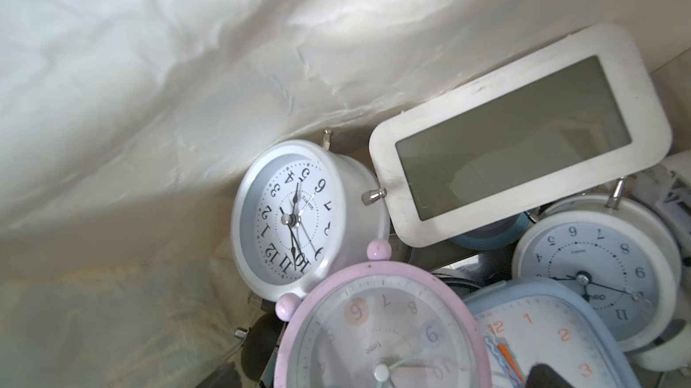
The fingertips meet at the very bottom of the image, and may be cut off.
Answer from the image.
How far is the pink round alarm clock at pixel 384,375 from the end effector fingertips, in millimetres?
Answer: 33
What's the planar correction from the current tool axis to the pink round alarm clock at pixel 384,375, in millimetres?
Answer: left by 1, down by 25
